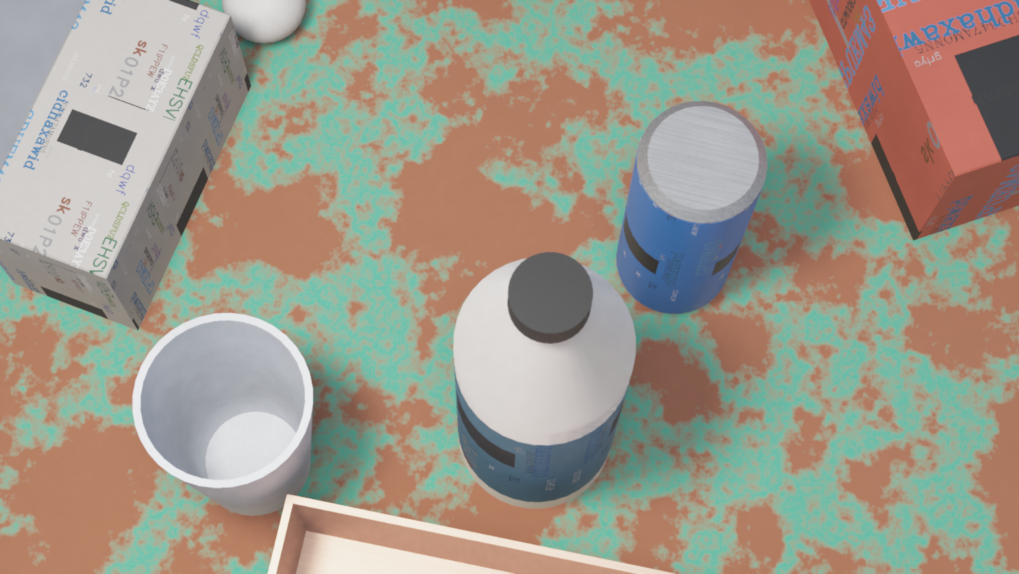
Q: Range to the can @ [688, 205]?
A: 76.2 centimetres
Q: Seen from the camera, which is farther off, the point at [73, 12] or the box @ [119, 152]?
A: the point at [73, 12]
Q: How far are the box @ [119, 152] and the point at [242, 237] from each other?
A: 9.2 centimetres
Q: 140 centimetres: is the bottle @ [541, 378] farther than that from the camera? Reply YES or NO.
A: NO
